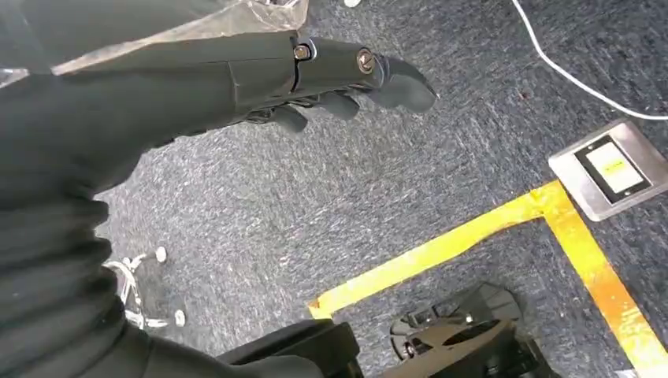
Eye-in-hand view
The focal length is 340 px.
Given pixel (235, 222) and pixel (391, 299), return the one farther from the camera.
Answer: Pixel (235, 222)
Which is the more distant of pixel (246, 151) and pixel (493, 127)?
Answer: Pixel (246, 151)
please estimate depth for pixel (202, 213)
Report lengths in mm. No need to be exact.
Answer: 932 mm
Would pixel (555, 153) be more than 200 mm from the camera in this shot? (Y/N)
Answer: Y
